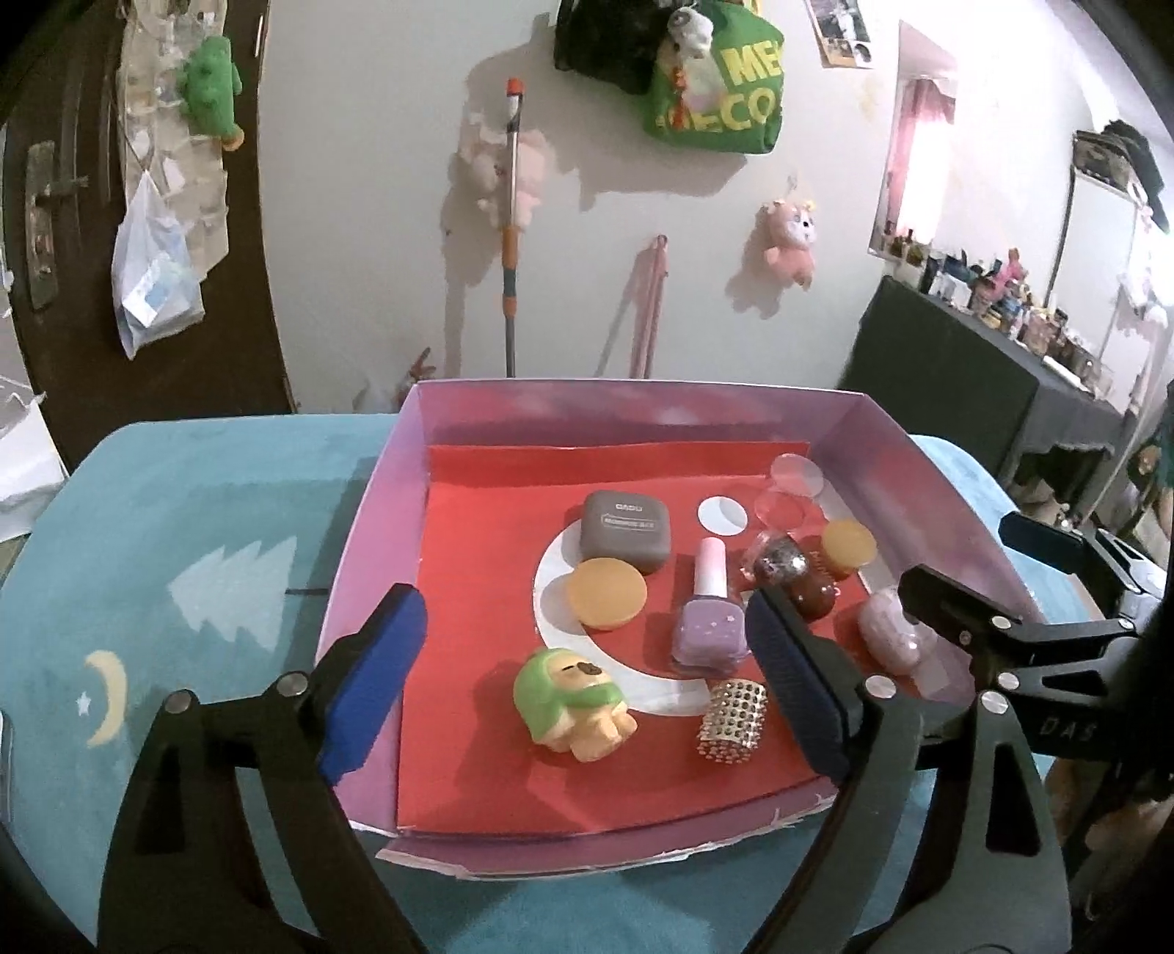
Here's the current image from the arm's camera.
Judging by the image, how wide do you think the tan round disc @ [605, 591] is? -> It measures about 3.8 centimeters.
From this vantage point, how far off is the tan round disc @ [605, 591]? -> It's 20.7 centimeters away.
